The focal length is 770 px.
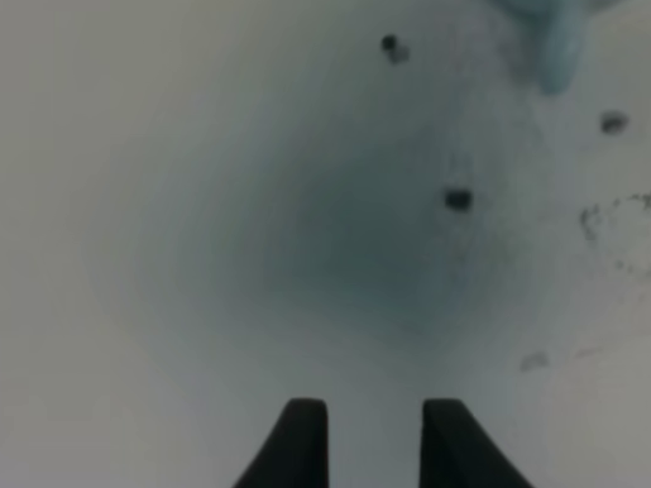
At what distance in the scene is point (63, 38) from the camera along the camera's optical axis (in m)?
0.310

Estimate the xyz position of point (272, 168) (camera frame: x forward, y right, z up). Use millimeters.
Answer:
(320, -22, 31)

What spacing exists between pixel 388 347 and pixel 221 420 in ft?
0.251

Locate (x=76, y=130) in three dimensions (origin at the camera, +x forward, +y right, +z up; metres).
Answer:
(0.325, -0.104, 0.047)

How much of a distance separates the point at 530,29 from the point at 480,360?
0.433 ft

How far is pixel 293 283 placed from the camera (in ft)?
1.044

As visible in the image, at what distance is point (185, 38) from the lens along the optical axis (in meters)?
0.311

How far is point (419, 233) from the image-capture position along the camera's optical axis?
0.308 meters

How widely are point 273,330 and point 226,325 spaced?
0.020 metres

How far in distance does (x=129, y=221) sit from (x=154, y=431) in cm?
8.9

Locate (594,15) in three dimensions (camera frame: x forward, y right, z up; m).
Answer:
(0.290, 0.102, 0.087)

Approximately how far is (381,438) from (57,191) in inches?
6.74

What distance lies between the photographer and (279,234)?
319mm

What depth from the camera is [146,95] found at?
0.321 m

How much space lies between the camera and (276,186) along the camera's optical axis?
1.048 ft

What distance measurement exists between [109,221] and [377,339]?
0.124 m

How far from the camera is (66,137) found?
32.7 centimetres

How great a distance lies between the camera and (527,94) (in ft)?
0.977
